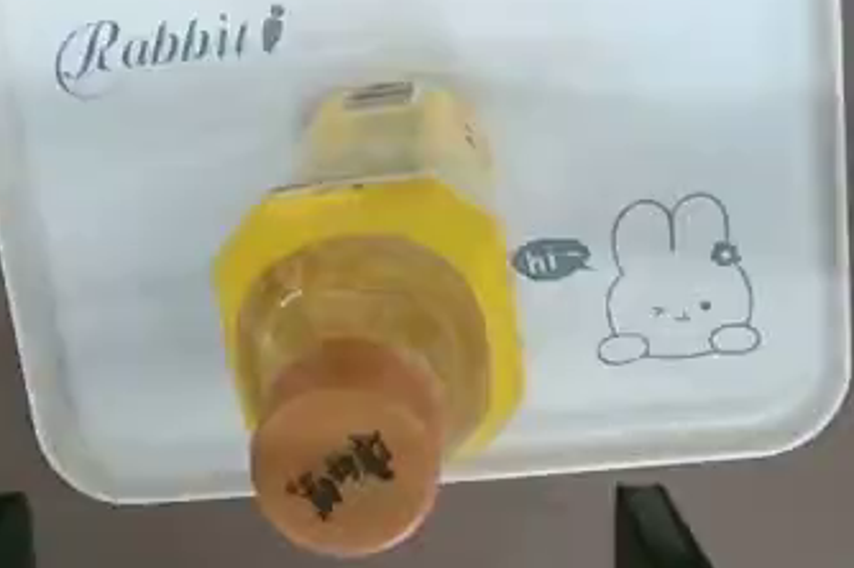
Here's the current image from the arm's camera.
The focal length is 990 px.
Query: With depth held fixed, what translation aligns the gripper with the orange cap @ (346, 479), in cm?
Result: right: 0.3cm / up: 0.5cm
